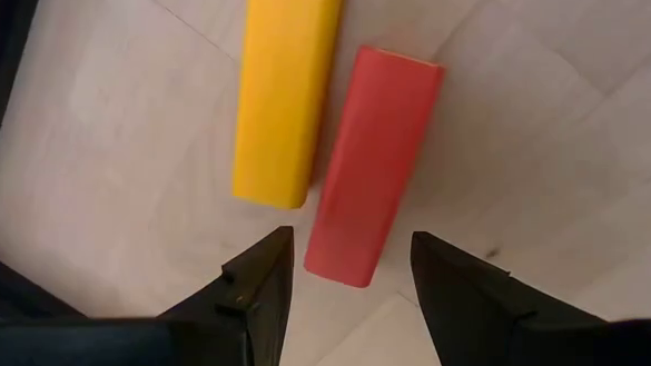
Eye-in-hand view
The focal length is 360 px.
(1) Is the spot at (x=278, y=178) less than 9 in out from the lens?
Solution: Yes.
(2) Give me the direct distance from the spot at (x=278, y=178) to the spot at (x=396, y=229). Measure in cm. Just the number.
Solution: 4.7
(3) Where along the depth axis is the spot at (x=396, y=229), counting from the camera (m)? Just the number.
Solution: 0.128
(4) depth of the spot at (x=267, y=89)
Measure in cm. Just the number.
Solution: 10.2
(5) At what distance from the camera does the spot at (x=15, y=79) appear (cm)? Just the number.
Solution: 13.2
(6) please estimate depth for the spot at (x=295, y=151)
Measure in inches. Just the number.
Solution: 4.2
